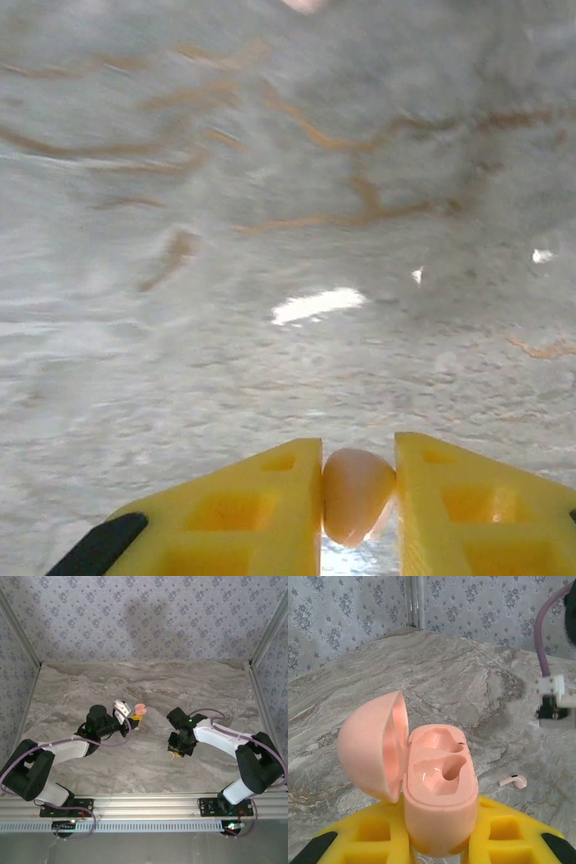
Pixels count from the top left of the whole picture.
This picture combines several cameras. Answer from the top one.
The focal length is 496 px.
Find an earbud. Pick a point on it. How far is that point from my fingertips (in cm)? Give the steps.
Where the fingertips would meet: pixel (359, 459), depth: about 9.3 cm
Earbud: pixel (356, 494), depth: about 8.5 cm
Forward = object depth - fingertip depth = 8.5 - 9.3 = -0.8 cm
Right of the fingertips: about -0.1 cm
Down from the fingertips: about 0.3 cm
Distance = sqrt(forward^2 + right^2 + down^2) = sqrt((-0.8)^2 + (-0.1)^2 + 0.3^2) = 0.9 cm
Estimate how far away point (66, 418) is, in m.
0.157
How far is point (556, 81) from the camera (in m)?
0.083
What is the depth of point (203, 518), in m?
0.069
